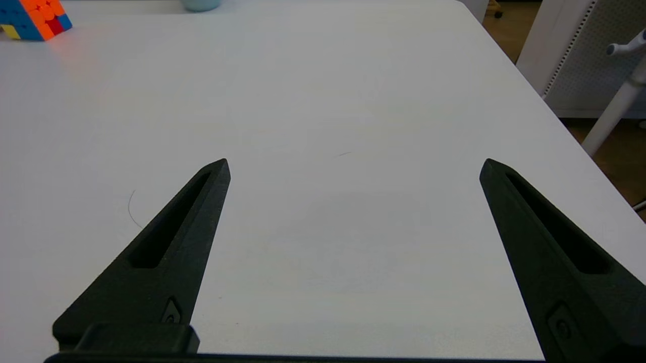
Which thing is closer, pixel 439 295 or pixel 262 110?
pixel 439 295

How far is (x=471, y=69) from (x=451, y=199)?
0.234 meters

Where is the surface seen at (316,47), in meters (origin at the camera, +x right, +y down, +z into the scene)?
(-0.010, -0.193, 0.461)

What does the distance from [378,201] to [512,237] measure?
16.9cm

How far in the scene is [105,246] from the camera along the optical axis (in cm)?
24.6

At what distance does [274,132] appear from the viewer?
1.098 ft

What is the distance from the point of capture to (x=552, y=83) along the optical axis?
1335 millimetres

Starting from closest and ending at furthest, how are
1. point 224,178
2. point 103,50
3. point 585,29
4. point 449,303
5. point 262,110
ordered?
point 224,178, point 449,303, point 262,110, point 103,50, point 585,29

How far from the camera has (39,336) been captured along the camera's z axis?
0.204 m

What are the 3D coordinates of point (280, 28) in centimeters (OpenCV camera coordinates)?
(-6.6, -24.0, 50.3)

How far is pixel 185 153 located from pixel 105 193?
0.249ft

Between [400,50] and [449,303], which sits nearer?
[449,303]

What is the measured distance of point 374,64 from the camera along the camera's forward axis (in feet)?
1.403

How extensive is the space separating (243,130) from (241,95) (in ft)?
0.219

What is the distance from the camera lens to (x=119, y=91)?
1.263ft

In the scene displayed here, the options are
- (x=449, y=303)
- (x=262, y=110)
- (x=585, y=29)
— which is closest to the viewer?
(x=449, y=303)

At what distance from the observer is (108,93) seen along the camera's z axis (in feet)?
1.252

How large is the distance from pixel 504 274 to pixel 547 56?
4.800 feet

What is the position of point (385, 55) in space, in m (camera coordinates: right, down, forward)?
(0.084, -0.175, 0.445)

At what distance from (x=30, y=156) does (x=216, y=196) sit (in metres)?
0.314

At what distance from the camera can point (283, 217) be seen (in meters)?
0.265

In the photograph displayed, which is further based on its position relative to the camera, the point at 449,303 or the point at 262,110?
the point at 262,110

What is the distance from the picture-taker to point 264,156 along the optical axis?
31.2 cm
